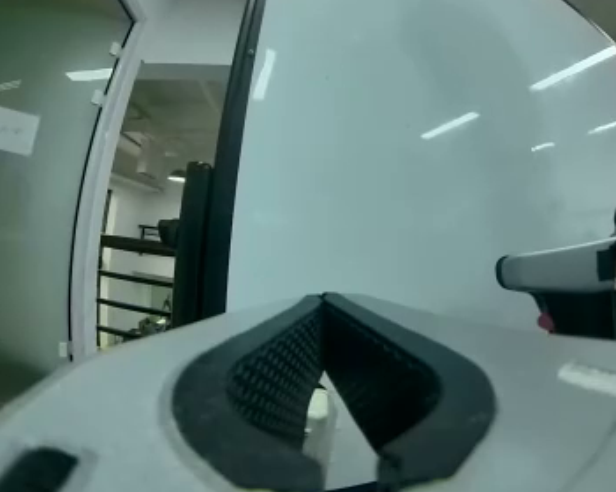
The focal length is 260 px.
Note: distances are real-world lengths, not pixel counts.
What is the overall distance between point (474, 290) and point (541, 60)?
0.410 m

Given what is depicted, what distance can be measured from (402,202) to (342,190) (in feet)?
0.198

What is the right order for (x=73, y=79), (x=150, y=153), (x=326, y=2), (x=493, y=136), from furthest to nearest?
1. (x=150, y=153)
2. (x=73, y=79)
3. (x=493, y=136)
4. (x=326, y=2)

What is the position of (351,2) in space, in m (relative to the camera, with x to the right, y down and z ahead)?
(0.050, -0.271, 0.215)

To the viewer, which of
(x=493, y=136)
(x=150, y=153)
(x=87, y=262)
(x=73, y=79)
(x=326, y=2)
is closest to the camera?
(x=326, y=2)

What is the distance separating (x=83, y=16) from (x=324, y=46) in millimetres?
1575

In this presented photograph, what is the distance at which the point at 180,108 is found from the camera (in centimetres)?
225.1

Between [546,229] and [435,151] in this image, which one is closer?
[435,151]

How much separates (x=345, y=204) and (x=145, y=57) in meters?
1.878

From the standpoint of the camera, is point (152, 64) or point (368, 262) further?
point (152, 64)

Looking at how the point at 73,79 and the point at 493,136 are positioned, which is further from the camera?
the point at 73,79

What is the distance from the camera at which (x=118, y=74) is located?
3.733 feet

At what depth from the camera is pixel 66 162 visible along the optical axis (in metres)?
1.037

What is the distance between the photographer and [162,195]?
2827 mm

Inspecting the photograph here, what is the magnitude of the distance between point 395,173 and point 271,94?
0.449 feet

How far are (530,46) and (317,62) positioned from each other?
40.2cm

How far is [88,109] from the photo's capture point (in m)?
1.071

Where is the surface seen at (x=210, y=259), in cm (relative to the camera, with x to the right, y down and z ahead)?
(-7.5, 1.2, 20.3)

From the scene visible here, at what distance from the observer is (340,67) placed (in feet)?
0.716

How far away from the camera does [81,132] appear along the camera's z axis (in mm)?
1078

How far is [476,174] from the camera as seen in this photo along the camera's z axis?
256mm

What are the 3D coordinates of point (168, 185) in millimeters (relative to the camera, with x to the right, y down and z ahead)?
(-1625, -635, 2814)

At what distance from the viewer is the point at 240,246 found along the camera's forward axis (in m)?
0.211
